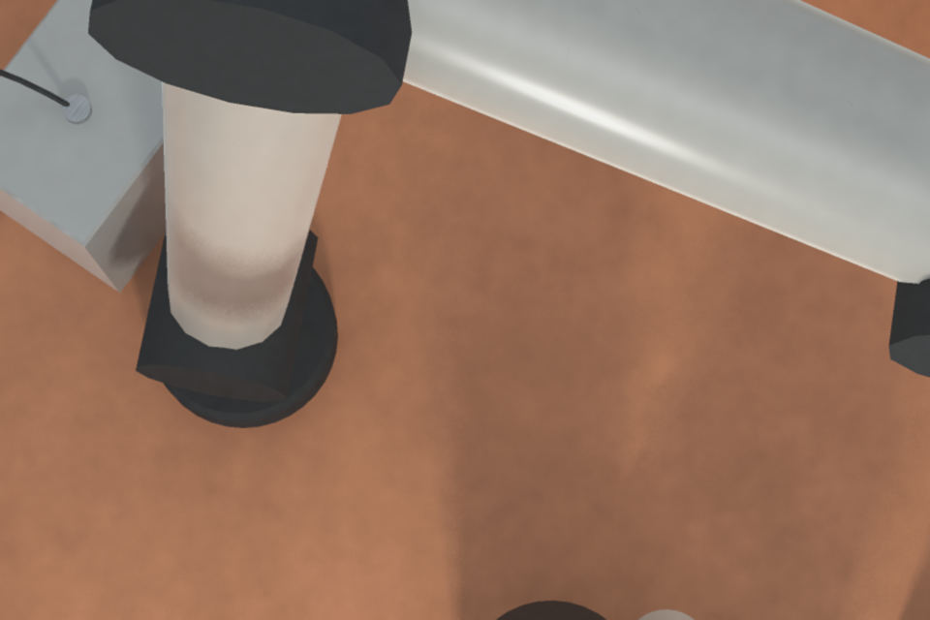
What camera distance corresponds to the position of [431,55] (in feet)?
1.797

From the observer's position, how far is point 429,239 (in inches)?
48.83

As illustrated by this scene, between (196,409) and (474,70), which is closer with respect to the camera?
(474,70)

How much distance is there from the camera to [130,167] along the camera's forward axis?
1.124m

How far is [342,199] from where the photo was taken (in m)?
1.246

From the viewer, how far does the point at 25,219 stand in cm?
119.0

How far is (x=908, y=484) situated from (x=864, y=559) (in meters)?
0.053

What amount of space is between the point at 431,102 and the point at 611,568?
0.314 metres

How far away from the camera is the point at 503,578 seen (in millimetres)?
1196

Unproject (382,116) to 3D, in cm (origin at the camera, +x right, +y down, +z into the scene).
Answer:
(-5.2, -12.2, 125.7)

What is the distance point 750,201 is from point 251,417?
0.638 meters

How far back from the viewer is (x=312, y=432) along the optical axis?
121.5cm

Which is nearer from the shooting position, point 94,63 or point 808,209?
point 808,209

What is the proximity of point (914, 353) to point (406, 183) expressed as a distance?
0.646 metres

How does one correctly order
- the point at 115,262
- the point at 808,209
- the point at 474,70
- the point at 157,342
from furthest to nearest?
1. the point at 115,262
2. the point at 157,342
3. the point at 808,209
4. the point at 474,70

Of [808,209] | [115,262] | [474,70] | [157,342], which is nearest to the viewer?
[474,70]

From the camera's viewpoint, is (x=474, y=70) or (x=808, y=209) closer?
(x=474, y=70)

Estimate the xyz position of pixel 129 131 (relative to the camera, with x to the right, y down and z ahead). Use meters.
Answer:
(-0.191, -0.102, 1.129)

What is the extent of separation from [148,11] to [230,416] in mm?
684

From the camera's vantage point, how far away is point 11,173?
3.686 feet

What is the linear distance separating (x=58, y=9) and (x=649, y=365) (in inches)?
16.27

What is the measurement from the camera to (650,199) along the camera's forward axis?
124.6 centimetres

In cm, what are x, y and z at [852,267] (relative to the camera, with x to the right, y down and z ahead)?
(24.1, -2.6, 123.6)
